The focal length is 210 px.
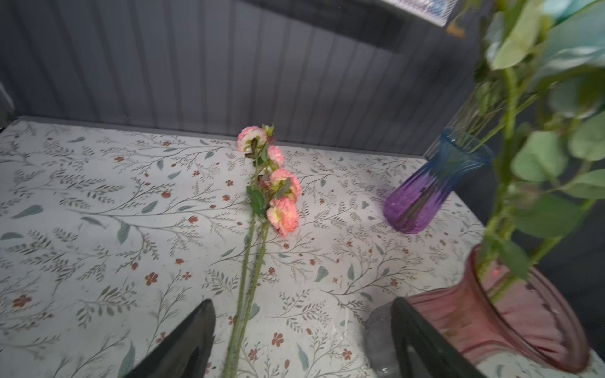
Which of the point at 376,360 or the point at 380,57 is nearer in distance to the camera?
the point at 376,360

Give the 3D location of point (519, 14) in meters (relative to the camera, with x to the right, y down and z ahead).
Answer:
(0.154, -0.116, 0.150)

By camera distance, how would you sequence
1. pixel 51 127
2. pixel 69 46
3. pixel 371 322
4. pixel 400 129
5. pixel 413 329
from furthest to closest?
pixel 400 129 → pixel 51 127 → pixel 69 46 → pixel 371 322 → pixel 413 329

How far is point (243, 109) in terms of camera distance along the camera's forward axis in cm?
55.8

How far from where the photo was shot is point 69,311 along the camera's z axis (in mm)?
257

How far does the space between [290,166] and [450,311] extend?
0.424 m

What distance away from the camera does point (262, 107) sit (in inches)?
22.27

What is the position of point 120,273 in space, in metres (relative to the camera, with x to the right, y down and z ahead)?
(-0.256, 0.111, 0.297)

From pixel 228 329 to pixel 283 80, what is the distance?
1.631 ft

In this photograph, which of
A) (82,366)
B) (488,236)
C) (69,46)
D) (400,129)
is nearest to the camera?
(488,236)

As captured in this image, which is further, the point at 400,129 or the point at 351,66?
the point at 400,129

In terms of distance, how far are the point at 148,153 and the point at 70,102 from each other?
203 millimetres

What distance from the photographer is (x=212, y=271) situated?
332 mm

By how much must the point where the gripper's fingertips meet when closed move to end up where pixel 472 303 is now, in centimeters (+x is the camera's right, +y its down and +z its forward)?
(14.9, 4.2, 9.0)

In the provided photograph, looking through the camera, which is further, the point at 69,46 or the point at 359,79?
the point at 359,79

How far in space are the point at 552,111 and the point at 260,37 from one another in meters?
0.479

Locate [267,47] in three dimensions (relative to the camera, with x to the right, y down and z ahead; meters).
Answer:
(-0.080, -0.296, 0.471)

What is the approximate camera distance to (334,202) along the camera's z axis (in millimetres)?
514

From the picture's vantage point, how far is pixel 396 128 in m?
0.728

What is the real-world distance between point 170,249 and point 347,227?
339 millimetres

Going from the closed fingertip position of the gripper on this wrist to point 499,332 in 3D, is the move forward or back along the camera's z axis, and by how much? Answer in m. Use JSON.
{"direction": "forward", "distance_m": 0.072}

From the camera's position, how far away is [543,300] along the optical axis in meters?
0.201

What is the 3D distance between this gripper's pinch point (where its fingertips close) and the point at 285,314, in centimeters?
26.3

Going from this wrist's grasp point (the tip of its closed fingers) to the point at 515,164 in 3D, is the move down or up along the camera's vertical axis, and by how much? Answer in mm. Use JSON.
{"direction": "up", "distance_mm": 69}

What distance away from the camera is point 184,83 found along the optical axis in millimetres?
482

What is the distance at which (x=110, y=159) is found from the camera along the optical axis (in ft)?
1.363

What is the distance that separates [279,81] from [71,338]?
0.542 metres
